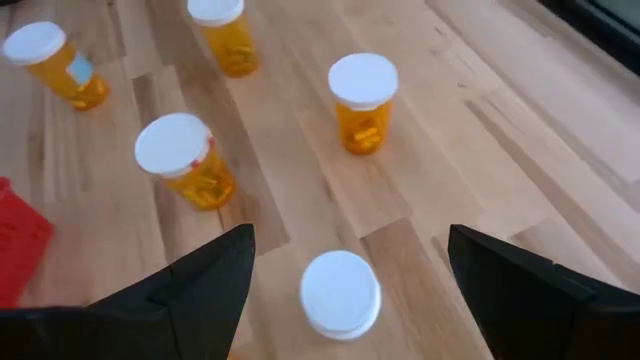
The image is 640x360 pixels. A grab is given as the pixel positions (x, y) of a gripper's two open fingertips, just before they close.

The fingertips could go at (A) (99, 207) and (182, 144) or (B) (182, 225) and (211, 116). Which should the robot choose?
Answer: B

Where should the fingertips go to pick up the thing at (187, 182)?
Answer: [[150, 197], [230, 136]]

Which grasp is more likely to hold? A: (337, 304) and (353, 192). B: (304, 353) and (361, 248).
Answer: B

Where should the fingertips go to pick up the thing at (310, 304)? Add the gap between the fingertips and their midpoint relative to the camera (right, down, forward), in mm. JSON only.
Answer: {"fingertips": [[289, 320], [393, 284]], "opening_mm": 58, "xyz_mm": [9, 64, 171]}

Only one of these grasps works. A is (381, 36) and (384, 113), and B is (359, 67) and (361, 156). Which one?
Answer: B

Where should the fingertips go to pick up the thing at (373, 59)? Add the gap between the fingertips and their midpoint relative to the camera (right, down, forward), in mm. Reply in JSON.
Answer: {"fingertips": [[317, 108], [407, 107]], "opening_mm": 65, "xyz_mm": [26, -53, 237]}

